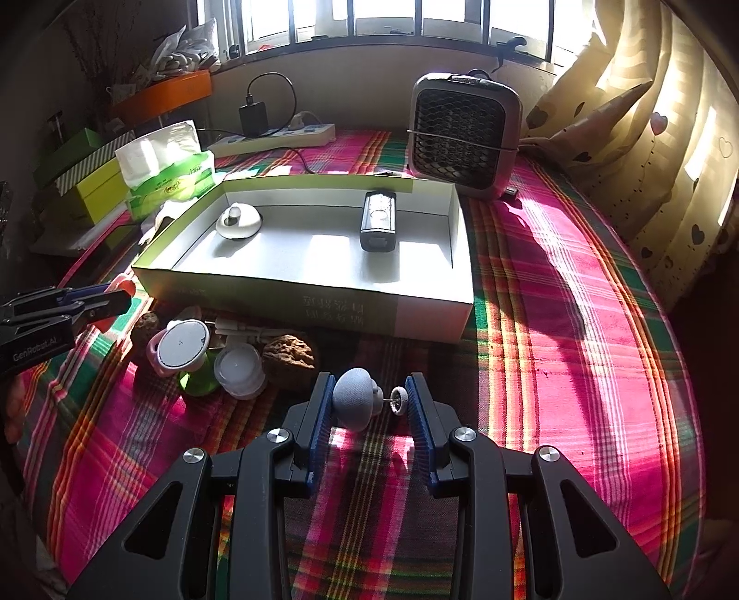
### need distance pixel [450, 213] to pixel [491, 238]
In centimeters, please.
Looks like 4.3 cm.

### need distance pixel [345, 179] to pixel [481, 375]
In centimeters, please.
Looks like 20.0 cm.

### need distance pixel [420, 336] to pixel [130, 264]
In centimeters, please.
Looks like 30.9 cm.

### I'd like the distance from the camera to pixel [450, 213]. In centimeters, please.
Its depth is about 23.8 cm.

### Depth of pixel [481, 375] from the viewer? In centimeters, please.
Depth: 14.7 cm.

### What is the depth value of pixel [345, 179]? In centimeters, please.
Somewhere near 24.2 cm.

